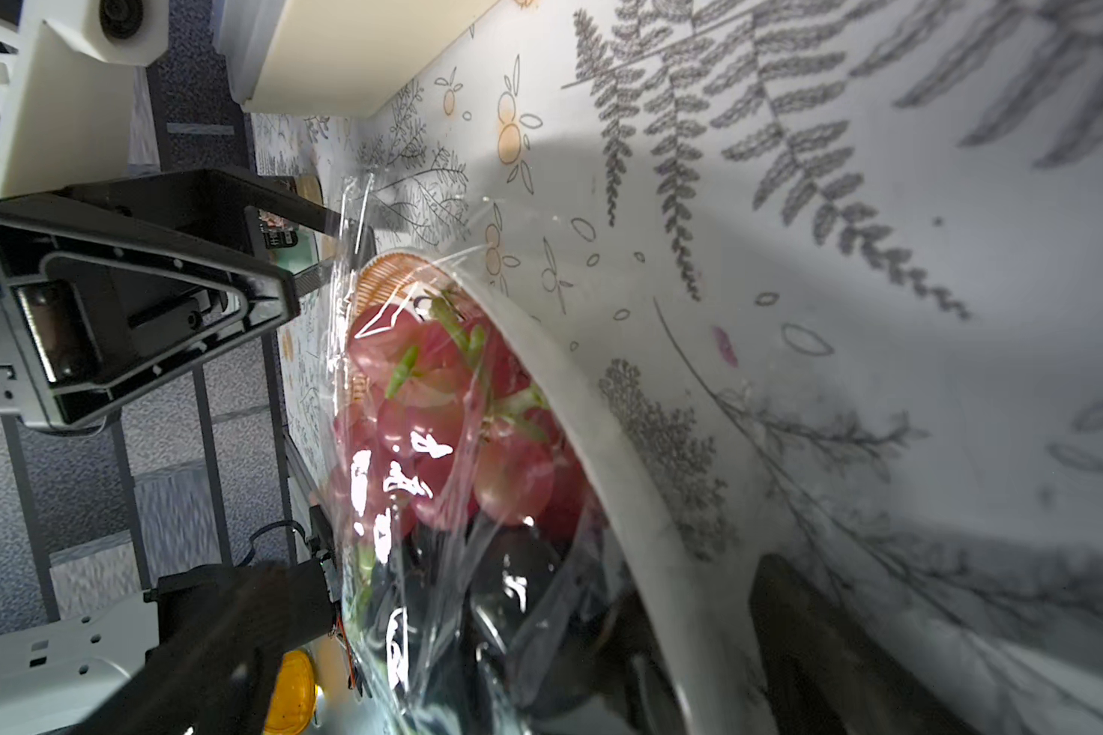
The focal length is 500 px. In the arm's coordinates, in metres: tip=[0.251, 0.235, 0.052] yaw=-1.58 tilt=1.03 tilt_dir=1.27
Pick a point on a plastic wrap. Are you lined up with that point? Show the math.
Plastic wrap: pixel (497, 625)
Going straight down, the gripper lands at: (537, 576)
Offset right in the picture ≈ -0.005 m
Offset up in the picture ≈ -0.011 m
Picture right, in the arm's axes = (cos(yaw), sin(yaw)) = (cos(-1.58), sin(-1.58)) = (-0.009, -1.000)
Picture up, in the arm's axes = (-sin(yaw), cos(yaw)) = (1.000, -0.009)
Move = offset right × picture right + offset up × picture up = -0.005 × (-0.009, -1.000) + (-0.011) × (1.000, -0.009) = (-0.011, 0.005) m
Target = tip + move = (0.251, 0.235) + (-0.011, 0.005) = (0.240, 0.240) m
Length of the move = √((-0.011)² + 0.005²) = 0.012 m
Lined up (within 0.02 m)? 0.012 < 0.02, so yes
